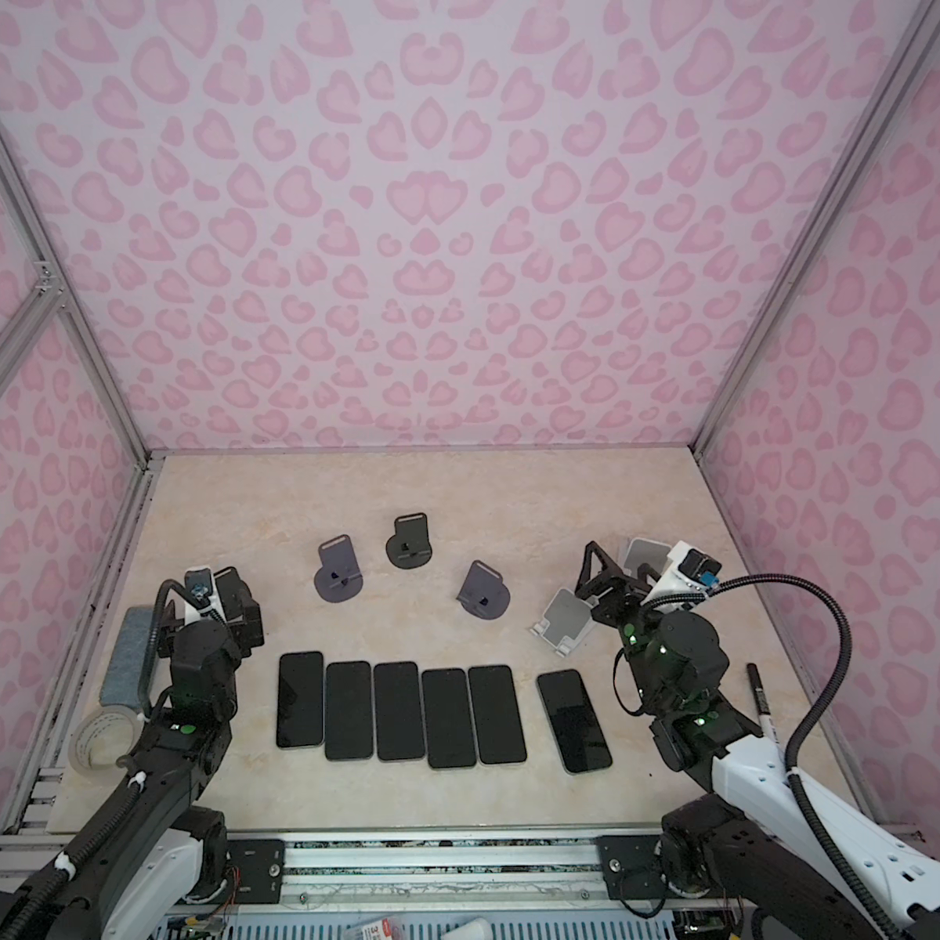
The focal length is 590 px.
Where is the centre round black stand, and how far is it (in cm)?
(409, 547), 102.3 cm
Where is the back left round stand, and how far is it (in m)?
(339, 578), 0.976 m
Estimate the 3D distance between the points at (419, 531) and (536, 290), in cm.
45.8
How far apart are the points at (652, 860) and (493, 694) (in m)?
0.28
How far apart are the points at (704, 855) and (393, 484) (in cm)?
75.9
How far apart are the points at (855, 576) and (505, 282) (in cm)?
70.9
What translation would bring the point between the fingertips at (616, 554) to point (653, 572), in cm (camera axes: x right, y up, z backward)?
4.8, -2.3, 0.4
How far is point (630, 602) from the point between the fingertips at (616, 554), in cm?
10.6
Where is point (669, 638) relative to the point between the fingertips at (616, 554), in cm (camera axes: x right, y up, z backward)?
-2.3, -6.7, 19.8
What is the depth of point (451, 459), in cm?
121.9
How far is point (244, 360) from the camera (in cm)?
109.5
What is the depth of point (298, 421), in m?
1.20
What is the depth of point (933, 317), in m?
0.75
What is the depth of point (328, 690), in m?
0.89
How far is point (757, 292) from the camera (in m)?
1.00
